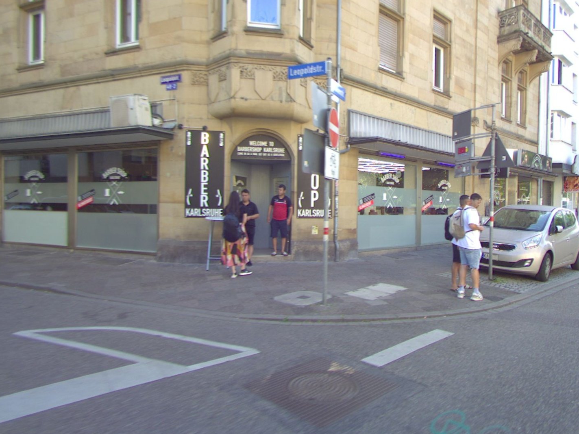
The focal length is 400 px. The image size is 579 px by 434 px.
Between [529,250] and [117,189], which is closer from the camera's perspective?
[529,250]

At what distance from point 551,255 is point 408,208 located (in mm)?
5024

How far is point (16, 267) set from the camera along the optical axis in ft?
31.9

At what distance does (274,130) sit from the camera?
32.4 feet

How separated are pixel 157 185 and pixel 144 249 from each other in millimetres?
1596

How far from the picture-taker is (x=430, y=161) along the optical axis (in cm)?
1280

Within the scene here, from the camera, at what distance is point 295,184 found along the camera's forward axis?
10.0 meters

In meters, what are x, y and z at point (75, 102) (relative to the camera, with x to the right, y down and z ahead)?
(-5.76, -2.99, 11.37)

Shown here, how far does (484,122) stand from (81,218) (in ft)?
45.6

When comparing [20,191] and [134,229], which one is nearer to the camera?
[134,229]

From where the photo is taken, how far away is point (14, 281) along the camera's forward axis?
27.3 feet

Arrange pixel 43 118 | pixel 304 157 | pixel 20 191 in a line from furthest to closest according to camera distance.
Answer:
pixel 20 191 > pixel 43 118 > pixel 304 157

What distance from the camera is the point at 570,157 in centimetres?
2009

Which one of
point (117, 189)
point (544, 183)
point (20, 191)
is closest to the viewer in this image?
point (117, 189)

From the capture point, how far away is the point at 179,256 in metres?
9.71

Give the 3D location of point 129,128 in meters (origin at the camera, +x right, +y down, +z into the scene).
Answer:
(-3.45, -1.85, 9.05)

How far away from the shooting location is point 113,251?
35.6 ft

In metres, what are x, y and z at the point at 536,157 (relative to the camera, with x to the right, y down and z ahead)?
(10.28, -2.39, 16.00)

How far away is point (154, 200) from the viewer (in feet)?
33.4

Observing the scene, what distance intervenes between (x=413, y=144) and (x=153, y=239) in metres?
7.07

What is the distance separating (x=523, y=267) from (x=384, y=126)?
199 inches

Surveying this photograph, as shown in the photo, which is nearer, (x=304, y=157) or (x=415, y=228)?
(x=304, y=157)

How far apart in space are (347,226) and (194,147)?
4.21 metres
